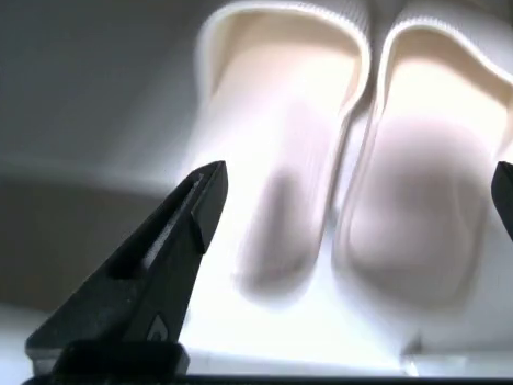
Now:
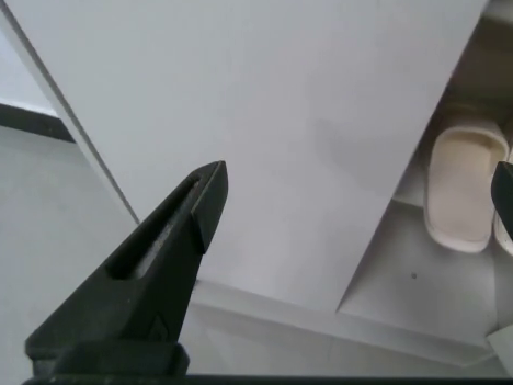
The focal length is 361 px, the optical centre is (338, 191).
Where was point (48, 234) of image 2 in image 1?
out of view
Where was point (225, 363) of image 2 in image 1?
out of view
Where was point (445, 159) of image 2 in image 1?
[247, 76]
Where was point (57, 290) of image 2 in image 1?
out of view
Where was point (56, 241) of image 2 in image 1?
out of view
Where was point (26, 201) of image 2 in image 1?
out of view
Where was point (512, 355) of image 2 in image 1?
out of view
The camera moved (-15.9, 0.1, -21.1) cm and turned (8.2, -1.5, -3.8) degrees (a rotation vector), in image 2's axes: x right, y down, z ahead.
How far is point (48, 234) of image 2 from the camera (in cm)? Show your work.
Same point in image 1: out of view, so can't triangulate
Depth by eye: about 66.6 cm
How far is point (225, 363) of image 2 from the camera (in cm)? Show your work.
Same point in image 1: out of view, so can't triangulate
Depth by eye: about 56.1 cm
